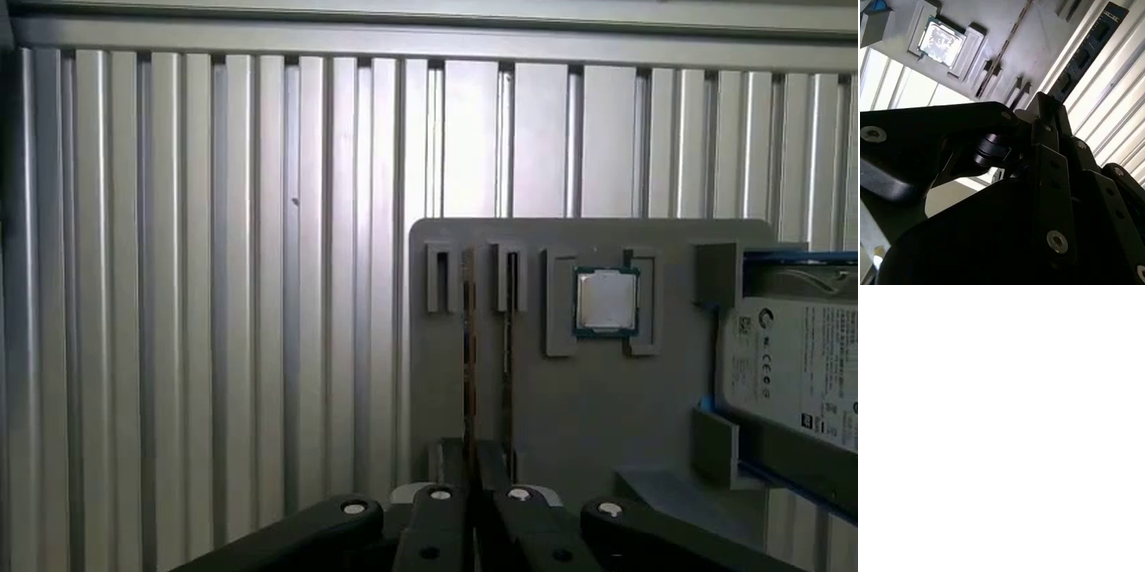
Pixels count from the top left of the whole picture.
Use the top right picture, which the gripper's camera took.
| depth reading for the ram at pixel [1090, 47] (cm) | 14 |
| the ram at pixel [1090, 47] length estimate (cm) | 6 |
